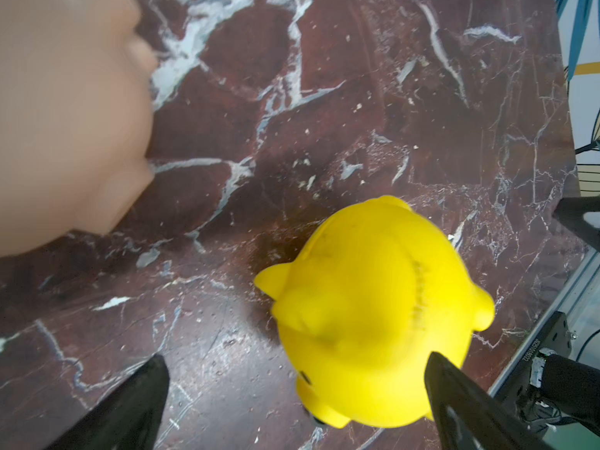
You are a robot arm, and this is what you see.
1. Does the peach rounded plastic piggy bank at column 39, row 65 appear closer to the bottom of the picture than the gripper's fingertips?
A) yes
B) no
B
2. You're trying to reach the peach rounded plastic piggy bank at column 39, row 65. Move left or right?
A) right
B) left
B
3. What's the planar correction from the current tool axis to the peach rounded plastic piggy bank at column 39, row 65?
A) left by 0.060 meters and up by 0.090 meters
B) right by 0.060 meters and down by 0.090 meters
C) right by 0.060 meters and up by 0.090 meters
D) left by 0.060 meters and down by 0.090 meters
A
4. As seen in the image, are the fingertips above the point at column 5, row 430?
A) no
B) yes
B
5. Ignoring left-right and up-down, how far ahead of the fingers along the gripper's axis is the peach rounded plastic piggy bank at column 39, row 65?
0.008 meters
